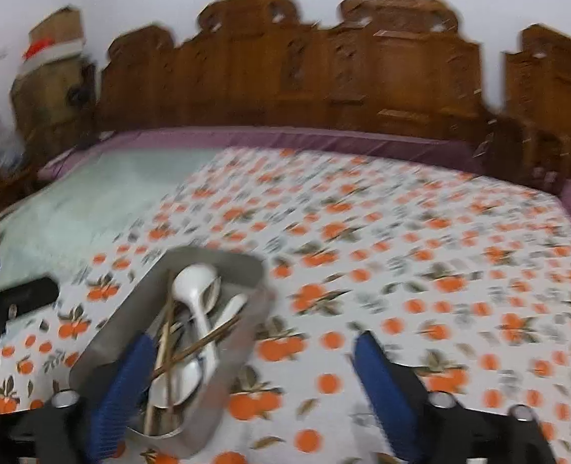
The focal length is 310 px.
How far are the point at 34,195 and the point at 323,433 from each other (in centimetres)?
94.8

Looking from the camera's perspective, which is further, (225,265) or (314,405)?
(225,265)

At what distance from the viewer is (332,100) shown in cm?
124.5

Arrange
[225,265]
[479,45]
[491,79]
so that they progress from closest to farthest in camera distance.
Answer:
[225,265] < [479,45] < [491,79]

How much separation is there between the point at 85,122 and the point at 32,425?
2101mm

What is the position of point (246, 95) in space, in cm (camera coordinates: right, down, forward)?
(-16.8, -64.5, 136.1)

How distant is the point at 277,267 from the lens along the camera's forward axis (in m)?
0.39

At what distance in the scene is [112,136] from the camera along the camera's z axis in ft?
5.34

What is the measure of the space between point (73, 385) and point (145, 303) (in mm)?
124

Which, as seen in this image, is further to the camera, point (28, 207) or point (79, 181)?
point (79, 181)

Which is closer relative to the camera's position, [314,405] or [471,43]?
[314,405]

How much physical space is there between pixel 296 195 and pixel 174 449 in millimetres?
442

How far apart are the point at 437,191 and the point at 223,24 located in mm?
1307

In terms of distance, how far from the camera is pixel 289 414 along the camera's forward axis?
22.8 cm

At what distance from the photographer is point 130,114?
161.0 cm

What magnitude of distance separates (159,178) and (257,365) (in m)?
0.54

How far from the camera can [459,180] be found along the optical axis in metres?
0.59

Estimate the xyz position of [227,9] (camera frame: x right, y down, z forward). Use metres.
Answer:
(-0.246, -1.089, 1.218)

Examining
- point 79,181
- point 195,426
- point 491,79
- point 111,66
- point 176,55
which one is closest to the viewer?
point 195,426

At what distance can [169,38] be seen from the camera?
4.513ft

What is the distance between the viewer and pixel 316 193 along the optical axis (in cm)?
54.6

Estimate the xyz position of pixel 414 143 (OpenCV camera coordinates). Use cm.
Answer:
(49.5, -33.9, 109.0)

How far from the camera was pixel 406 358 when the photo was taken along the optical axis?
26.7 centimetres
